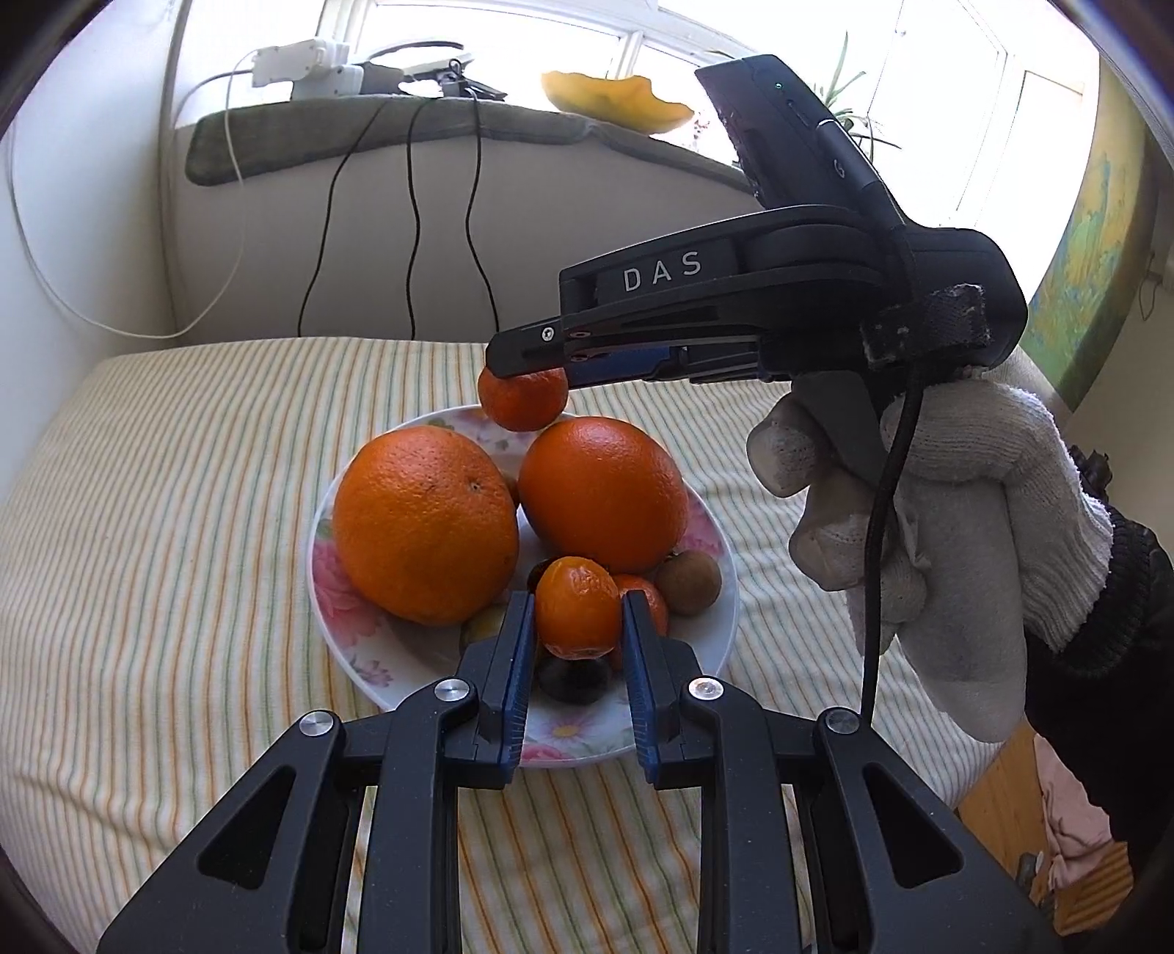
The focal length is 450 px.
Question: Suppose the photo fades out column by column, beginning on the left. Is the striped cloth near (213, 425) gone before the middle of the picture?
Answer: yes

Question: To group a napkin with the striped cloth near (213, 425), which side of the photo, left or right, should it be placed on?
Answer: left

